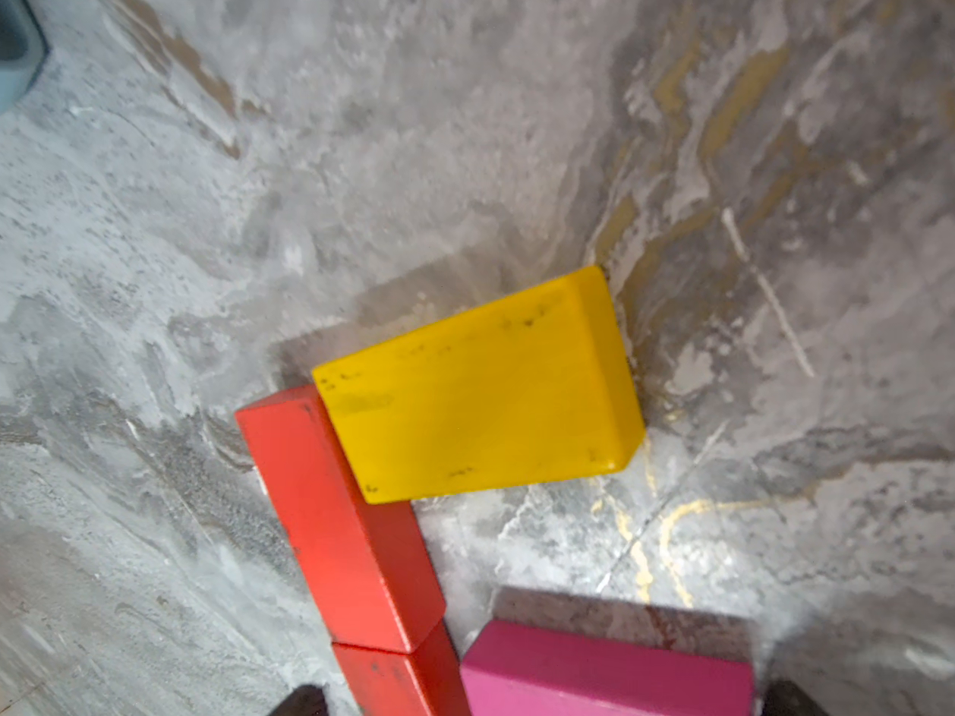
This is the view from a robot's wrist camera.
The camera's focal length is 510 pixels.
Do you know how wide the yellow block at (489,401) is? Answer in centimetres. 2.8 centimetres.
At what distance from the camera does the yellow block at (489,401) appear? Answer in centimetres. 8.4 centimetres.
